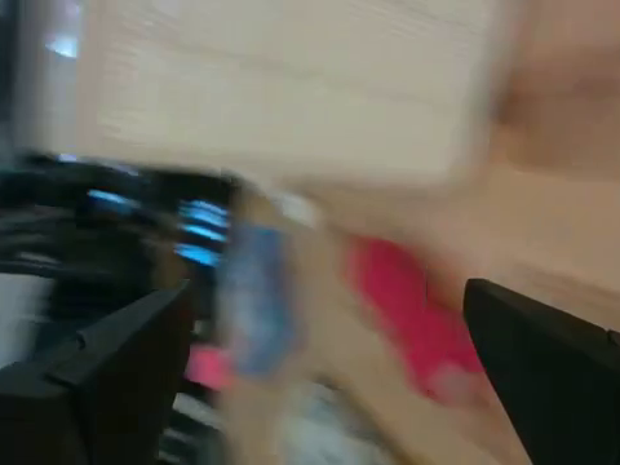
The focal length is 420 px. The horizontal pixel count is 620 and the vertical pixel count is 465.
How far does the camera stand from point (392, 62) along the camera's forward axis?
0.600 ft

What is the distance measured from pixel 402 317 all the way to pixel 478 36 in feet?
0.55

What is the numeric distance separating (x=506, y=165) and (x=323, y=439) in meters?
0.27

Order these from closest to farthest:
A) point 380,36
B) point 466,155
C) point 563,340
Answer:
point 563,340
point 380,36
point 466,155

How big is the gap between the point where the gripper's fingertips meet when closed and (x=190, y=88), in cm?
10.3

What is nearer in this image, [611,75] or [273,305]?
[611,75]

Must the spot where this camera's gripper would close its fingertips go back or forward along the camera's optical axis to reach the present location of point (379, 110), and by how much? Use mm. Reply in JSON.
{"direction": "forward", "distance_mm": 80}

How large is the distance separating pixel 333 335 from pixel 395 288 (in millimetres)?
107

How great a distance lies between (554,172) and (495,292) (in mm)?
133

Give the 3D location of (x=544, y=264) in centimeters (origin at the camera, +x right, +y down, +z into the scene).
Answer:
(11.1, 1.5, 19.9)

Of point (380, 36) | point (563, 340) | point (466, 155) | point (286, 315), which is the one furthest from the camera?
point (286, 315)

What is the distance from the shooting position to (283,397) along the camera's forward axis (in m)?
0.45

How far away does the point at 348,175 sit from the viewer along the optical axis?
198 mm

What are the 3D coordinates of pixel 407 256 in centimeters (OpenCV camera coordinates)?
(6.6, 1.6, 28.7)

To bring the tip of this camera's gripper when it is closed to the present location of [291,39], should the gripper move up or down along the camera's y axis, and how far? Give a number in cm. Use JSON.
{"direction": "up", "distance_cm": 9.4}

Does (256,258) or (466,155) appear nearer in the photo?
(466,155)

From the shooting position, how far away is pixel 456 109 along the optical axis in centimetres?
20.8

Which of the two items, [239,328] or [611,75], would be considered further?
[239,328]

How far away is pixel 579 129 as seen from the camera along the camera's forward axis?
0.19 m

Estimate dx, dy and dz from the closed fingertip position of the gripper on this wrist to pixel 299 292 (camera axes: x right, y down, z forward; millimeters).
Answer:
(-20, 44, 329)

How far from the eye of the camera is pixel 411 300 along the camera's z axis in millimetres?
269

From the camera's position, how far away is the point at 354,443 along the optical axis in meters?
0.32

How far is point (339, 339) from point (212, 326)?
1.336 feet

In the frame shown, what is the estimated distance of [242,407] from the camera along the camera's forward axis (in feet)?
1.82

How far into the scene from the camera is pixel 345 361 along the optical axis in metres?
0.34

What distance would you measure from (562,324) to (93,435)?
82 millimetres

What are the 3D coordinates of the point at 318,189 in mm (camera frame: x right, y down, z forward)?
(8, -43, 420)
